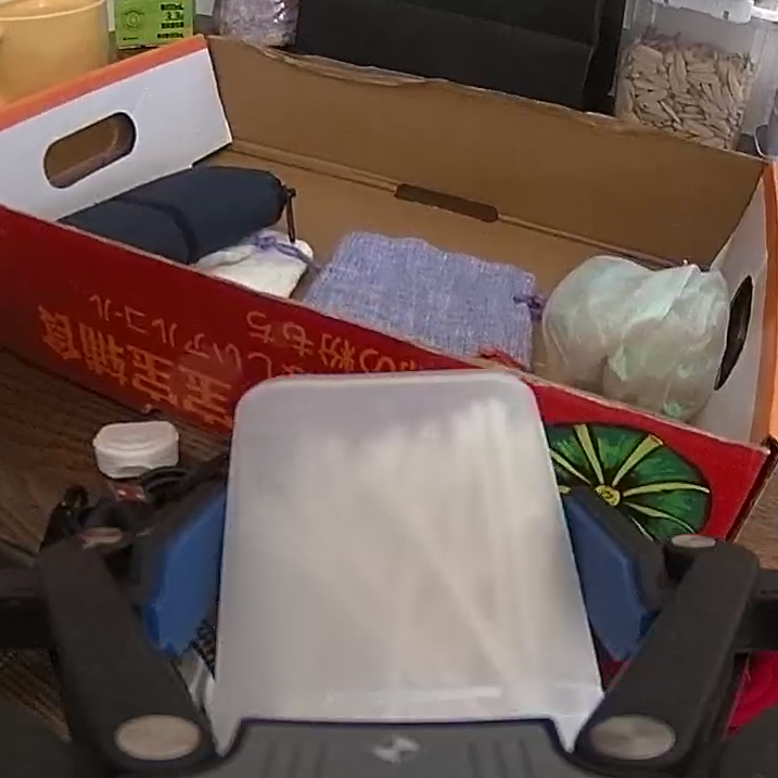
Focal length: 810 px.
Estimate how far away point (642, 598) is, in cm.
8.8
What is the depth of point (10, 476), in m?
0.244
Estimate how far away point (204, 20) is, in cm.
76.9
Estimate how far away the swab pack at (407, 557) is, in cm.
11.9
